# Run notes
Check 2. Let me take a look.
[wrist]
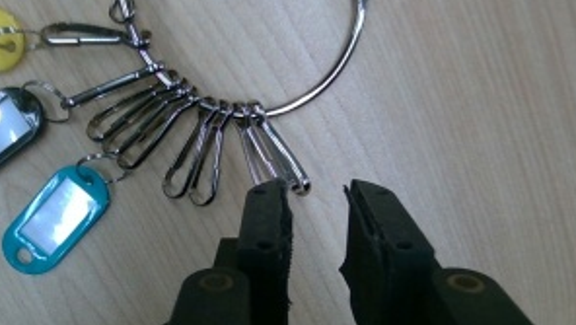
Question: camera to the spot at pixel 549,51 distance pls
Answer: roughly 0.166m

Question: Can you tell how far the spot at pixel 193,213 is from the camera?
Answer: roughly 0.159m

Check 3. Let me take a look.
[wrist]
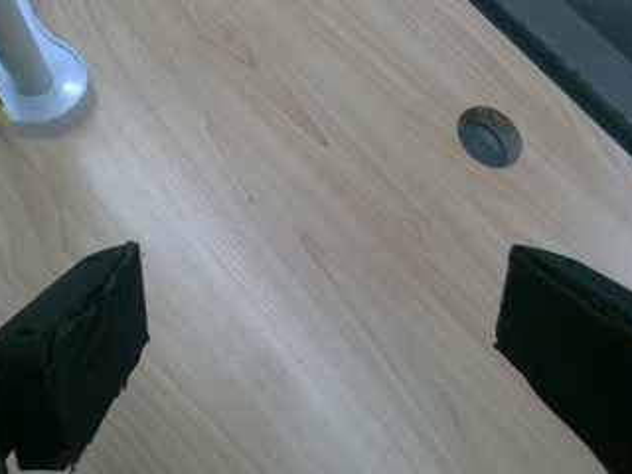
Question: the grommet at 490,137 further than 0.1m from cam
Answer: yes

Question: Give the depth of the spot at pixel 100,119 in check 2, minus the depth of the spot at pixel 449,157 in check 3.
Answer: -0.142m

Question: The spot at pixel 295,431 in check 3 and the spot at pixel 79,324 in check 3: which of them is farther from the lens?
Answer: the spot at pixel 295,431 in check 3

